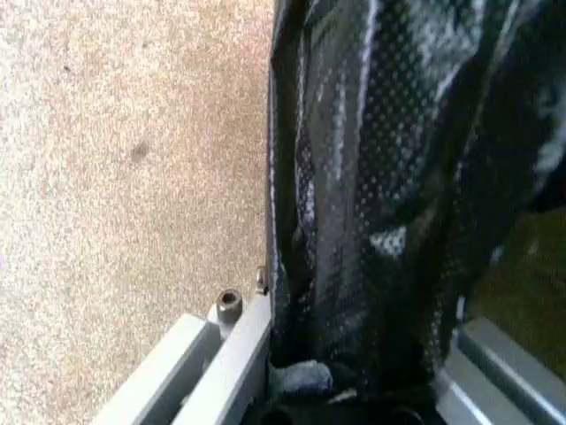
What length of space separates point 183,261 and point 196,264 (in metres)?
0.013

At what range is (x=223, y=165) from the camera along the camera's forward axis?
31.2cm

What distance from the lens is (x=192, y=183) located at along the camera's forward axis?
0.998 ft

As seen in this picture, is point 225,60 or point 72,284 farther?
point 225,60

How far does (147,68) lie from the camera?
0.984 ft

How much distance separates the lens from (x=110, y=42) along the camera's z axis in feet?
0.961

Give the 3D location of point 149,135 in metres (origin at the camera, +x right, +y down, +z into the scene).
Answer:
(-0.139, -0.062, 0.298)

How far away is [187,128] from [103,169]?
89 millimetres

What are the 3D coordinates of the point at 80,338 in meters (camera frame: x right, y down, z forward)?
(-0.192, 0.088, 0.269)

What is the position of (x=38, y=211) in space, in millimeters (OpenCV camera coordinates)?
(-234, -3, 270)

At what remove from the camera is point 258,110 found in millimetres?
323

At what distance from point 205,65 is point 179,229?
0.449 feet

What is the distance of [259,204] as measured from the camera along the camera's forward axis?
31.5 cm

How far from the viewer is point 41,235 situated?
26.9 cm

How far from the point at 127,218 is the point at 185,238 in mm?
59

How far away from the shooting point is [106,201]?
0.285 m

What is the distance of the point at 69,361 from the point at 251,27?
317mm

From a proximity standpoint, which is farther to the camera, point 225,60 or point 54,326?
point 225,60

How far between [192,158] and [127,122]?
70mm

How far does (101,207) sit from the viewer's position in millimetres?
283
